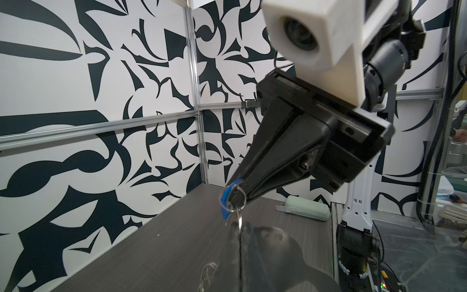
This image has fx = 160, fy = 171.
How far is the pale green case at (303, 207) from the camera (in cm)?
65.9
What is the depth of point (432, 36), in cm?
51.1
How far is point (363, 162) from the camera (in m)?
0.11
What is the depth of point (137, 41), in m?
0.67
